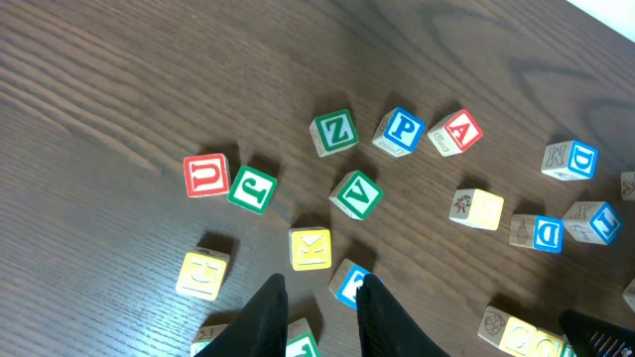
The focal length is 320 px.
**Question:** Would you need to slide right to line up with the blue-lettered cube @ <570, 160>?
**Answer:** yes

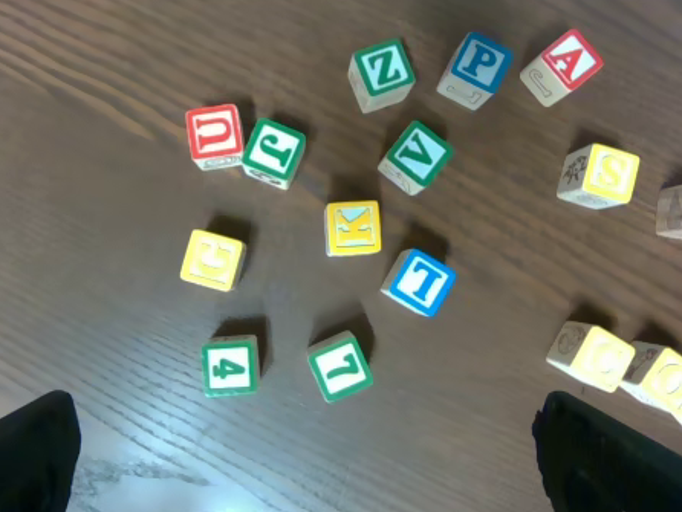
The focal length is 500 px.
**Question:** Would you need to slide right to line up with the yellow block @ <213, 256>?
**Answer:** no

